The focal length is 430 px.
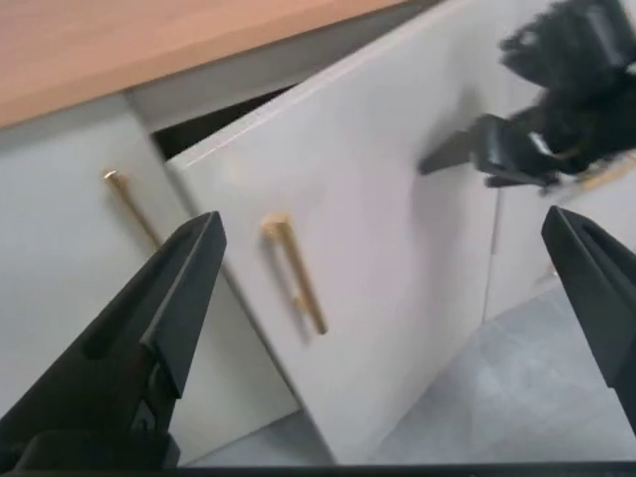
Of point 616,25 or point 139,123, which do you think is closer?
point 616,25

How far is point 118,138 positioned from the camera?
16.00 inches

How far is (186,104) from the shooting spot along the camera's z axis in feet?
1.333

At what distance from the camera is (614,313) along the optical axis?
3.10 inches

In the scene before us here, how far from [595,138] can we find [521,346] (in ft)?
2.467

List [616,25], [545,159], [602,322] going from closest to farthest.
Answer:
[602,322], [616,25], [545,159]

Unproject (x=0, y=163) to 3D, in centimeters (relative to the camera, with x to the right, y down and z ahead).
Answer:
(-26.7, -6.3, 38.5)

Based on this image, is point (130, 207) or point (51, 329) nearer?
point (130, 207)

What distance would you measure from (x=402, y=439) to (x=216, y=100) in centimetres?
73.6

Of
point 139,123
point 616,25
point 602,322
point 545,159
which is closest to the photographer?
point 602,322

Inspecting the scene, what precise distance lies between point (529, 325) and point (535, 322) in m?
0.019

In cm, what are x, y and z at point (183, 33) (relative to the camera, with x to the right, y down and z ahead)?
(-10.9, -16.8, 36.5)

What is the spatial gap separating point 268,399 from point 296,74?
598mm

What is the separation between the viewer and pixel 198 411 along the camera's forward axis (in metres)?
0.738

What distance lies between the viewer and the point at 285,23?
1.262 feet

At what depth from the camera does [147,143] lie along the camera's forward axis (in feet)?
1.374

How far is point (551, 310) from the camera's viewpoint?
38.93 inches

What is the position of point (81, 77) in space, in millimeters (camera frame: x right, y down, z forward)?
(-188, -129, 361)

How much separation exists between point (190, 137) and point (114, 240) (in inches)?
5.60

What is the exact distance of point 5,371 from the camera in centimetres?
53.0

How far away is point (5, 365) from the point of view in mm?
523

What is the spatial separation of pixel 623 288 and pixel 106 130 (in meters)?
0.416
